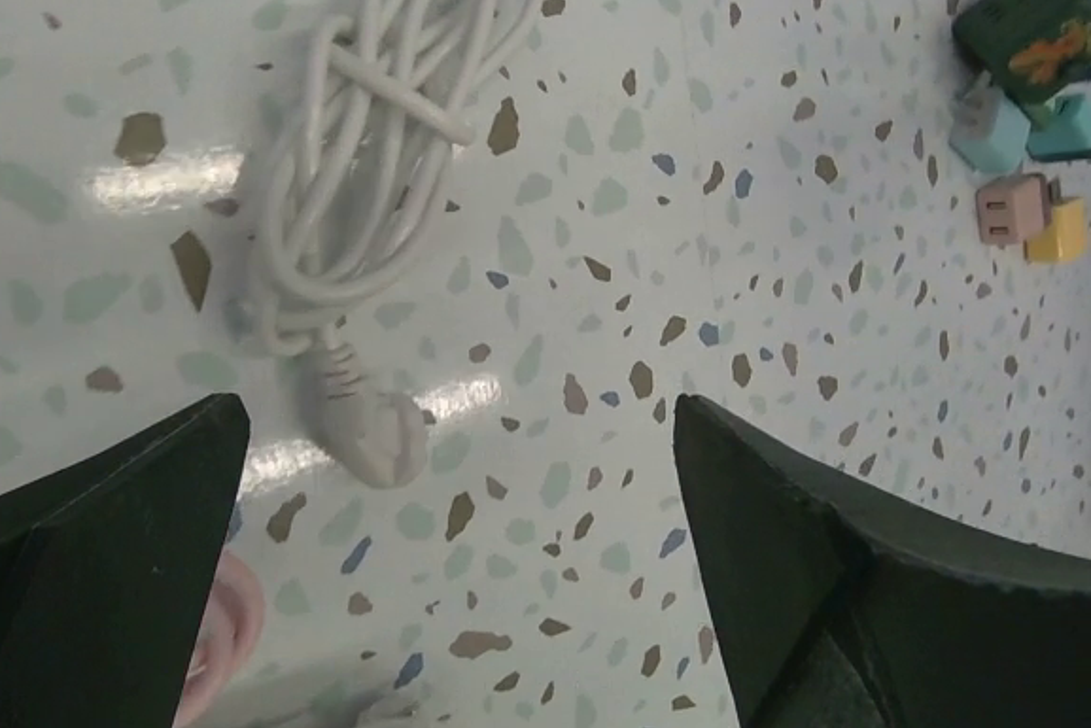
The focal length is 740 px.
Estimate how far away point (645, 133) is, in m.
0.351
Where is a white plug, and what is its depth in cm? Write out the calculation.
Location: (375, 430)
Edge pixels: (322, 421), (419, 410)
Apparent size = sqrt((419 - 322)^2 + (421 - 410)^2) = 98 px
True size: about 3.4 cm
Distance = focal length * true size / apparent size = 740 * 3.4 / 98 = 25.7 cm
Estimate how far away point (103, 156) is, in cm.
23.4
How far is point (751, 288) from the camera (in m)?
0.395
